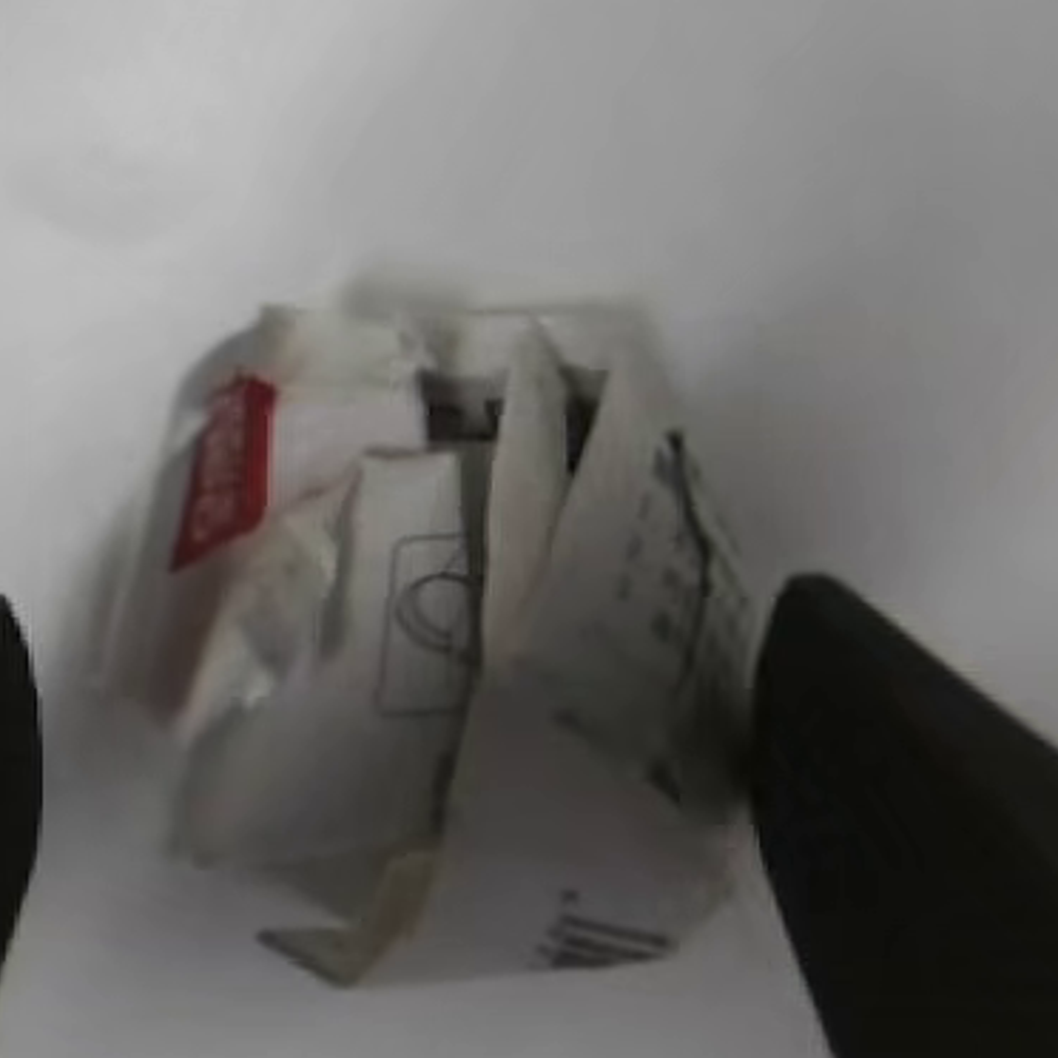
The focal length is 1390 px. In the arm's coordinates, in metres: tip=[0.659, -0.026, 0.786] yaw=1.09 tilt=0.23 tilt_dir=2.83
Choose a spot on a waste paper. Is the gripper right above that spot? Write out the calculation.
Waste paper: pixel (450, 635)
Going straight down, the gripper lands at: (399, 701)
Gap right in the picture ≈ 0.005 m
Gap up in the picture ≈ 0.009 m
Picture right, in the arm's axes = (cos(yaw), sin(yaw)) = (cos(1.09), sin(1.09)) = (0.462, 0.887)
Picture up, in the arm's axes = (-sin(yaw), cos(yaw)) = (-0.887, 0.462)
Move = gap right × picture right + gap up × picture up = 0.005 × (0.462, 0.887) + 0.009 × (-0.887, 0.462) = (-0.006, 0.009) m
Goal = tip + move = (0.659, -0.026) + (-0.006, 0.009) = (0.653, -0.017) m
Length of the move = √((-0.006)² + 0.009²) = 0.011 m
Lined up (within 0.02 m)? 0.011 < 0.02, so yes
